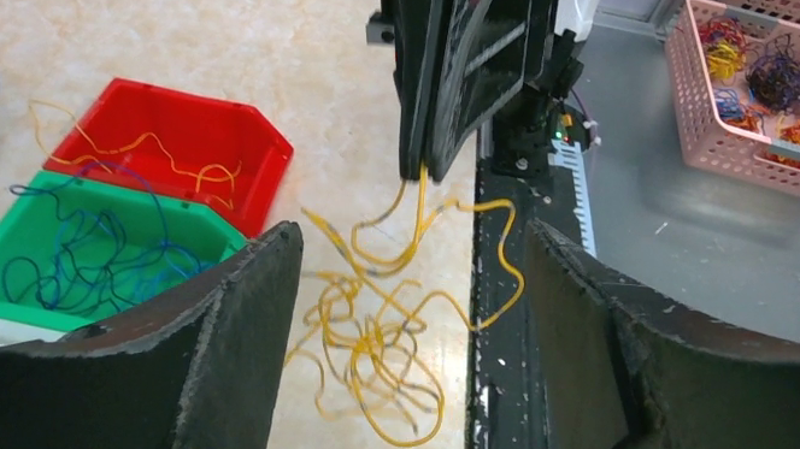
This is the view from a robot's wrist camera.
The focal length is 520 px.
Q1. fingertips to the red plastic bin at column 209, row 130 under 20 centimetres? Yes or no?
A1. no

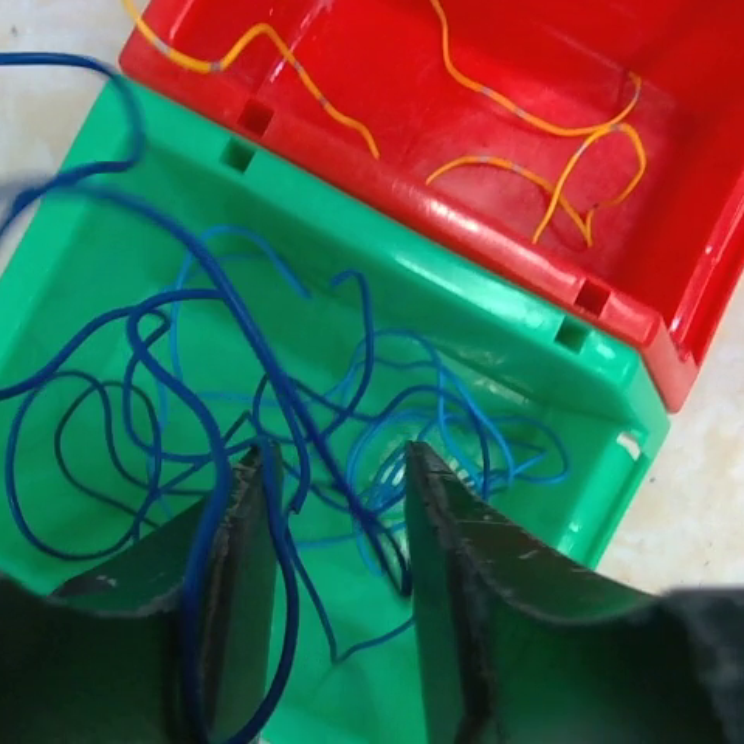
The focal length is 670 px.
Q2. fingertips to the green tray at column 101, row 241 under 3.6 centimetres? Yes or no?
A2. no

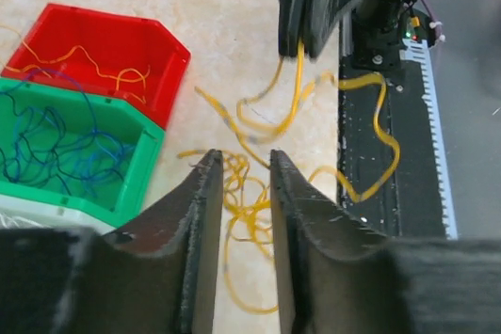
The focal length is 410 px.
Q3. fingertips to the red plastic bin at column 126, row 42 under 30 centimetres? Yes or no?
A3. no

